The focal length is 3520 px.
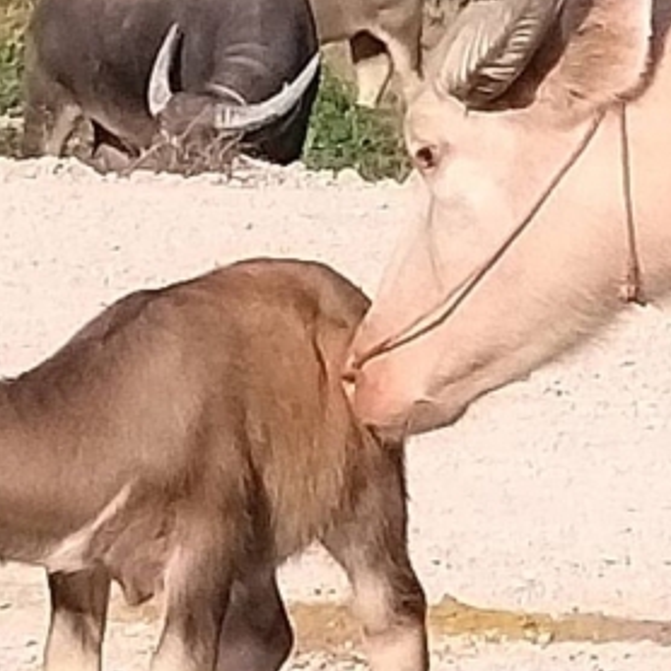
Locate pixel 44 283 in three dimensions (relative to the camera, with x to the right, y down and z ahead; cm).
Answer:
(-118, -21, 1435)

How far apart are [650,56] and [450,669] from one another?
13.5 feet

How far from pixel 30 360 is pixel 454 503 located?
2160mm

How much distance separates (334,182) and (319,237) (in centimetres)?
278

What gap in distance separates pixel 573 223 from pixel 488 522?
18.7 feet

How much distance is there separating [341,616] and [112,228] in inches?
255

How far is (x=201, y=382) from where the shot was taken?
17.7ft

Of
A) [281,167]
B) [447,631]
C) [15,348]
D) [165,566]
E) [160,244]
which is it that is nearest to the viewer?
[165,566]

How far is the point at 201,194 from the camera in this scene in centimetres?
1737

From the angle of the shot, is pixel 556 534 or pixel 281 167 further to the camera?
pixel 281 167

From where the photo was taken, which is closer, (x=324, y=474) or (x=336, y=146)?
(x=324, y=474)

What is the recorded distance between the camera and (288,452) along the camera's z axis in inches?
217

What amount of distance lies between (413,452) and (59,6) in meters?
9.71

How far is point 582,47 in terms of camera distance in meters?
5.20

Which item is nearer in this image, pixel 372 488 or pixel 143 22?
pixel 372 488

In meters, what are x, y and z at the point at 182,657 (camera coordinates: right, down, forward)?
(-0.23, 0.48, 5.24)

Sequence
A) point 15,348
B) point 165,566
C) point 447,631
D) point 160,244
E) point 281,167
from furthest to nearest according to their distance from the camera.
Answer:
point 281,167 → point 160,244 → point 15,348 → point 447,631 → point 165,566

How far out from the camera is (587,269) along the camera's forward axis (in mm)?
5228

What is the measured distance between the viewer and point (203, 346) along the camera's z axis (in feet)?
17.9

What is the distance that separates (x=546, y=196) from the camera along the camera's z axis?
5252 millimetres

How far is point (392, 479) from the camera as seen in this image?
18.5 ft

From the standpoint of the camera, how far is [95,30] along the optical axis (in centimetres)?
2082

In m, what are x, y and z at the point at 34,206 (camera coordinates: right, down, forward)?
(-1.42, -0.61, 16.71)
